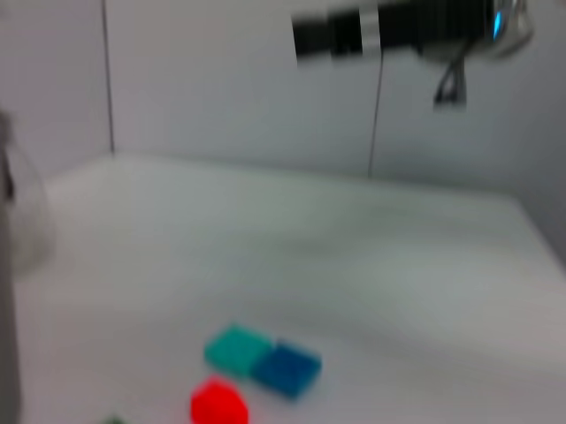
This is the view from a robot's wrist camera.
**For this image, is the camera closer to the teal block seen at (237,346) or not, when compared with the surface at (559,136)?**
Yes

**Which sits in front relative to the camera, the surface at (218,394) or the surface at (454,124)? Use a full sentence.**
Weighing the surface at (218,394) against the surface at (454,124) for camera distance, the nearer is the surface at (218,394).

**So how far away from us is the surface at (259,13) in this picture (meters)? Use a full sentence.**
The z-distance from the camera to the surface at (259,13) is 0.740 metres.

